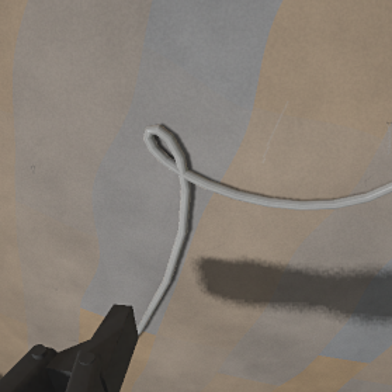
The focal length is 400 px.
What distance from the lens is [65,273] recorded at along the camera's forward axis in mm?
182

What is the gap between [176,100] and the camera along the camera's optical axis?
122 millimetres

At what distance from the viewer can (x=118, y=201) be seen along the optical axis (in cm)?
15.0

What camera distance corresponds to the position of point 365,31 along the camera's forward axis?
99 millimetres

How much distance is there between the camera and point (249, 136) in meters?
0.126

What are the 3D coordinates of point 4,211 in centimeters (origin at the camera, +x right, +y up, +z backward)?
(-8.5, -0.7, -16.5)

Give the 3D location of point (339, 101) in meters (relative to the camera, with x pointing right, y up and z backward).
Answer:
(0.043, 0.029, -0.113)

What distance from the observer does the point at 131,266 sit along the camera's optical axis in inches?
6.73

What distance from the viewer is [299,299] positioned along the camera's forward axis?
169 mm

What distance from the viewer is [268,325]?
0.601ft

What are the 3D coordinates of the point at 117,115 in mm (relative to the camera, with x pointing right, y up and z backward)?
(-26, 26, -129)

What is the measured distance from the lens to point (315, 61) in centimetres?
10.7
